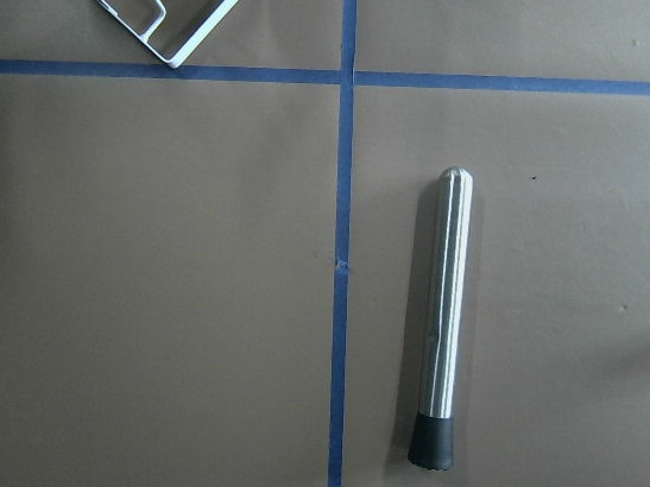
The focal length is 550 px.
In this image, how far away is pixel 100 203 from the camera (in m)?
0.392

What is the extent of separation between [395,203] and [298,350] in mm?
125

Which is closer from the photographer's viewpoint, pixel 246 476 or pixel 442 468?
pixel 442 468

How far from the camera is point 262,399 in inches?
15.48

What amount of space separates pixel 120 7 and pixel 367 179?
20.8 centimetres

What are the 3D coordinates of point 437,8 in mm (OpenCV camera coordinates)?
(80, -165, 389)

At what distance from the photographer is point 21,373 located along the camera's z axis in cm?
39.3

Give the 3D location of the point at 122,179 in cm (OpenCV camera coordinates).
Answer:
(-14.1, -4.4, 39.1)

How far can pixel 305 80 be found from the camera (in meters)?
0.391

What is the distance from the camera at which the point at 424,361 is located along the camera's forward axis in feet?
1.258

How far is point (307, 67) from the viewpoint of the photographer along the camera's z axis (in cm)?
39.0

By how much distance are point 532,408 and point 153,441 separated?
0.272 metres

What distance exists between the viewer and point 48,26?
39.0cm

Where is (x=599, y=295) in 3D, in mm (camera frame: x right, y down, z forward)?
(198, 37, 392)

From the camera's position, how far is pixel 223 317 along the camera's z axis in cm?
39.3

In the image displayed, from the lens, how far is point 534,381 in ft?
1.289

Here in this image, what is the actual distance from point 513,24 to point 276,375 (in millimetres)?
301

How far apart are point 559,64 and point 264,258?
0.250m

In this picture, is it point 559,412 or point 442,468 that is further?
point 559,412

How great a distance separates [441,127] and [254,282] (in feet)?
0.563
